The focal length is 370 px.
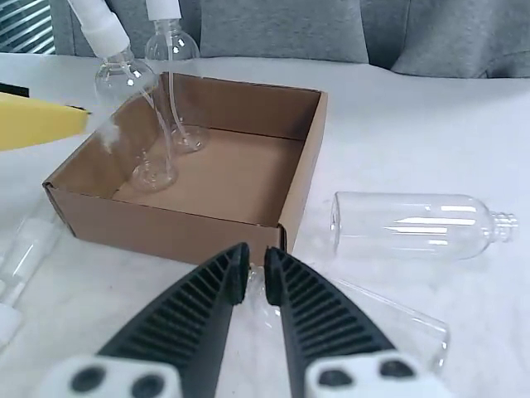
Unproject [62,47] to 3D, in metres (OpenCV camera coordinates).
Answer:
(-0.298, -0.216, 0.533)

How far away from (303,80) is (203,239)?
29.1 centimetres

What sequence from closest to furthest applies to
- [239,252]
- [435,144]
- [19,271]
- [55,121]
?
[239,252]
[55,121]
[19,271]
[435,144]

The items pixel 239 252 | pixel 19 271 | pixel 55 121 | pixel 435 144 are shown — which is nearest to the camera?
pixel 239 252

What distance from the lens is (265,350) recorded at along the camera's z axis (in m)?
0.22

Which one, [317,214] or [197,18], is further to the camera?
[197,18]

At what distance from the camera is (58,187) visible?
257 mm

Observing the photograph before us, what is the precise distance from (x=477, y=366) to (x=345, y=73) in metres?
0.37

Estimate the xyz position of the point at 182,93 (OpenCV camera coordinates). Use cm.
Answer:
(-8.2, -9.6, 33.8)

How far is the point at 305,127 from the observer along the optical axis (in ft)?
1.21

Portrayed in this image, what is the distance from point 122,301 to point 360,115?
30.2cm

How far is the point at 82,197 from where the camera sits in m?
0.24

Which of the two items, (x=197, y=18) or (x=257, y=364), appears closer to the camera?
(x=257, y=364)

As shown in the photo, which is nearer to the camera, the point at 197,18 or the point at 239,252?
the point at 239,252

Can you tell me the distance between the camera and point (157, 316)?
0.308ft

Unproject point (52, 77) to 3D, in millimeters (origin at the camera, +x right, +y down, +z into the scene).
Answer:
(-286, -159, 489)

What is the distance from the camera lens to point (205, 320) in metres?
0.10

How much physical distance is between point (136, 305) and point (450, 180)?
0.28 metres

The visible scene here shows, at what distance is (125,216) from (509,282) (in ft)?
0.87

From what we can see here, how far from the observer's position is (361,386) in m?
0.07

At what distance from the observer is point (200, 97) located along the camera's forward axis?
14.25 inches

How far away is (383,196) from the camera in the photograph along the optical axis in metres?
0.31

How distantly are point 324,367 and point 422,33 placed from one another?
1.498 feet
